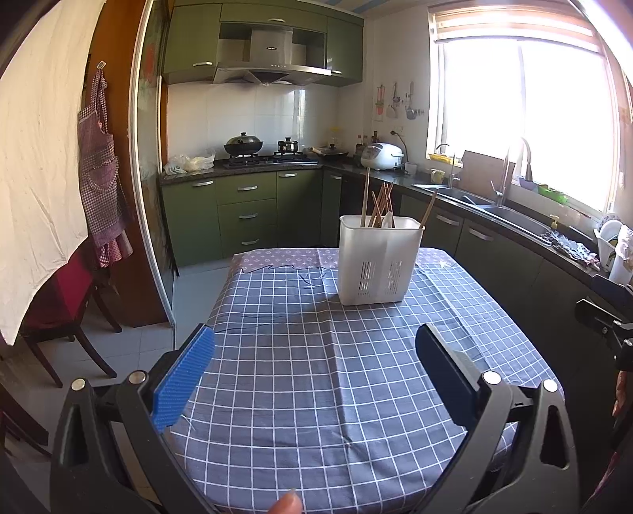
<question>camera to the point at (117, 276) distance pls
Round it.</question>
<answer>About 1.1m.</answer>
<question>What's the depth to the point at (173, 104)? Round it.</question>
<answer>About 1.5m.</answer>
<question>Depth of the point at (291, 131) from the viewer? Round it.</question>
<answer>About 2.1m.</answer>
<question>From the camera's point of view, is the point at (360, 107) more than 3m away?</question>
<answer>No.</answer>
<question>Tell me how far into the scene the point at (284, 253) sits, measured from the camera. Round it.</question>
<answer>About 0.6m.</answer>
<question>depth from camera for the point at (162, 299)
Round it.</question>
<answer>About 1.2m.</answer>
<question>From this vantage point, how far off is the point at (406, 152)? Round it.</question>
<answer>About 1.7m.</answer>
